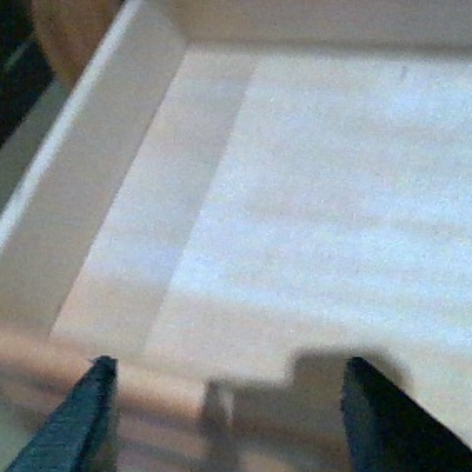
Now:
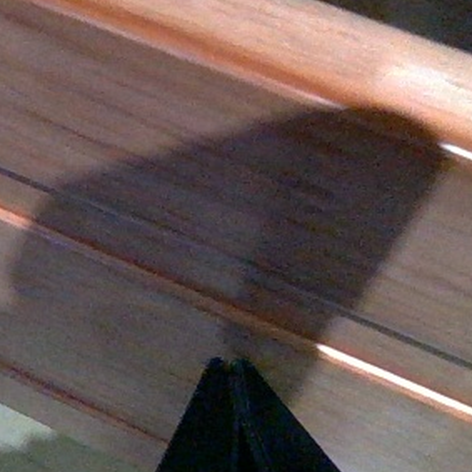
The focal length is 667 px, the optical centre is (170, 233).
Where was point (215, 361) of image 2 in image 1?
on the gripper
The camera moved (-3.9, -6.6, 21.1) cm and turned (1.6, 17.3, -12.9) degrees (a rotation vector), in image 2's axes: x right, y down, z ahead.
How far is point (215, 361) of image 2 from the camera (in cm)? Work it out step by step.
Match in image 1: it moves with the camera, so can't triangulate
Depth by eye ≈ 9.4 cm
